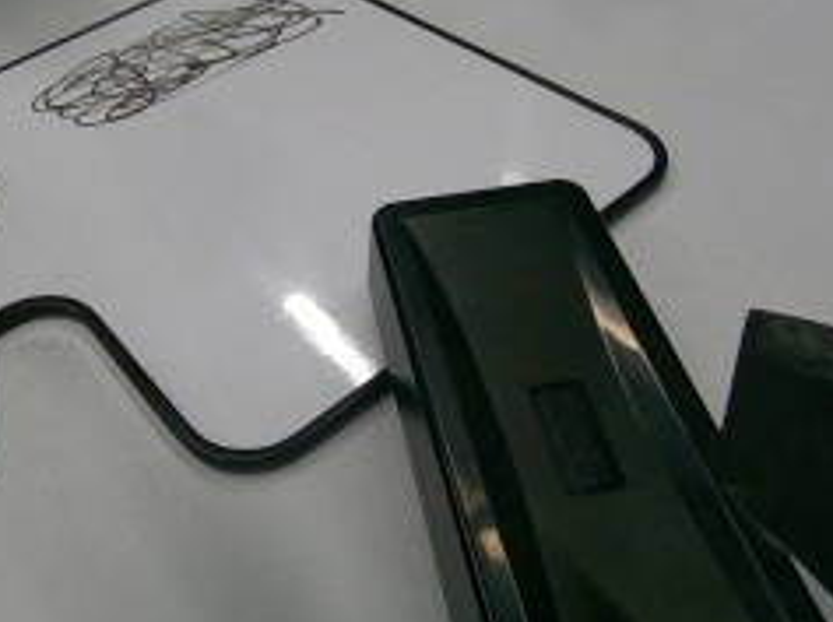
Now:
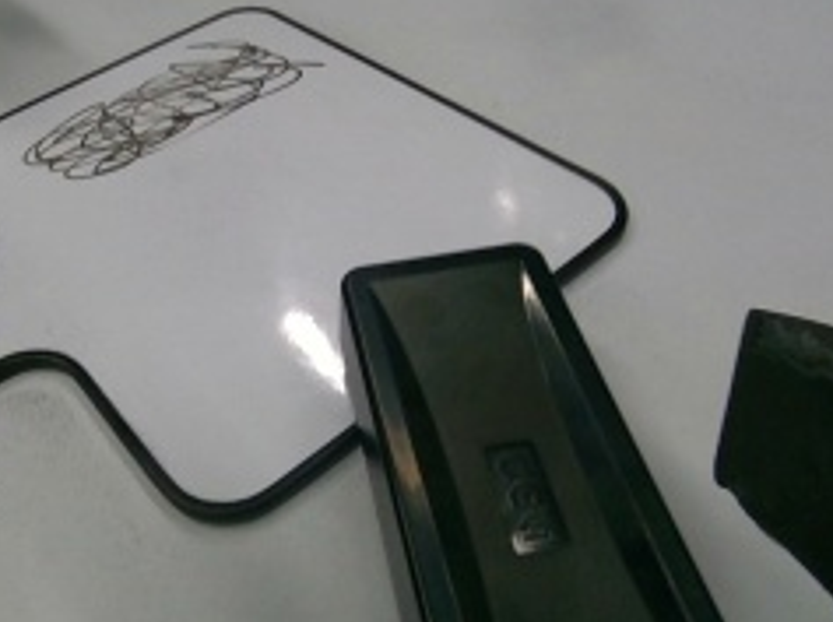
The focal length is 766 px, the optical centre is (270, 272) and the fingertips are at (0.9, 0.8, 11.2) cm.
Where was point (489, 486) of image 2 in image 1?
[536, 426]
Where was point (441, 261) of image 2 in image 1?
[477, 198]
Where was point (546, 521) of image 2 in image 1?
[600, 463]
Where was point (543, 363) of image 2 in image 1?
[590, 303]
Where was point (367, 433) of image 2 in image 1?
[400, 377]
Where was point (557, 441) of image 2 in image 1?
[608, 381]
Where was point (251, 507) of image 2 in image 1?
[275, 455]
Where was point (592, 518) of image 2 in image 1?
[648, 460]
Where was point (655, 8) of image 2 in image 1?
out of view
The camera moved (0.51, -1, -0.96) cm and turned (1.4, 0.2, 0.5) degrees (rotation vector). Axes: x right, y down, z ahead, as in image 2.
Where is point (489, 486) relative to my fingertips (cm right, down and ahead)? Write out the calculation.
Match in image 1: (536, 426)
Lens distortion: small
Corrected for the turn = (536, 426) rotated by (-1.4, -0.2, -0.5) degrees = (536, 443)
Shift in x = 536 - 489 = 47 px
Pixels from centre = 536 - 270 = 266 px
Depth = (focal length * move right - pixels from centre * move ahead) / shift = (766 * 0.51 - 266 * (-0.96)) / 47 = (390.66 - (-255.36)) / 47 = 646.02 / 47 = 13.7 cm
Right of the camera = (x - centre x) * depth / focal length = (489 - 270) * 13.7 / 766 = 3.9 cm
Down from the camera = (y - centre y) * depth / focal length = (486 - 272) * 13.7 / 766 = 3.8 cm
From the fingertips = (right, down, depth) - fingertips = (3.9, 3.8, 13.7) - (0.9, 0.8, 11.2) = (3.0, 3.0, 2.5) cm
If I closed now, would that point be between the fingertips? no
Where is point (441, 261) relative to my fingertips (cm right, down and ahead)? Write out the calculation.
Match in image 1: (477, 198)
Lens distortion: small
Corrected for the turn = (477, 198) rotated by (-1.4, -0.2, -0.5) degrees = (473, 215)
Shift in y = 215 - 261 = -46 px
Pixels from centre = 215 - 272 = -57 px
Depth = (focal length * move down - pixels from centre * move ahead) / shift = (766 * (-1) - (-57) * (-0.96)) / (-46) = (-766 - 54.72) / (-46) = -820.72 / (-46) = 17.8 cm
Right of the camera = (x - centre x) * depth / focal length = (441 - 270) * 17.8 / 766 = 4.0 cm
Down from the camera = (y - centre y) * depth / focal length = (261 - 272) * 17.8 / 766 = -0.3 cm
From the fingertips = (right, down, depth) - fingertips = (4.0, -0.3, 17.8) - (0.9, 0.8, 11.2) = (3.1, -1.1, 6.6) cm
If I closed now, would that point be between the fingertips? no
